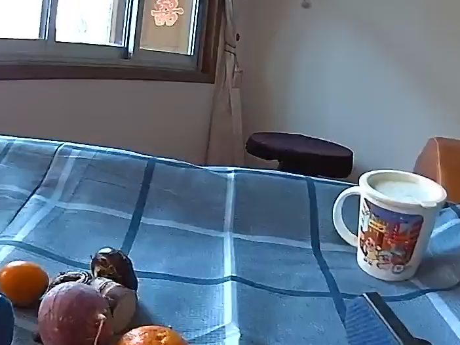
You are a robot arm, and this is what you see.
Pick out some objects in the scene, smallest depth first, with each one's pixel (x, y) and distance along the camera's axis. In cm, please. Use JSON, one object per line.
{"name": "white printed mug", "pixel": [399, 210], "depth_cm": 34.4}
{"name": "dark round stool", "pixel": [303, 155], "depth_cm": 201.0}

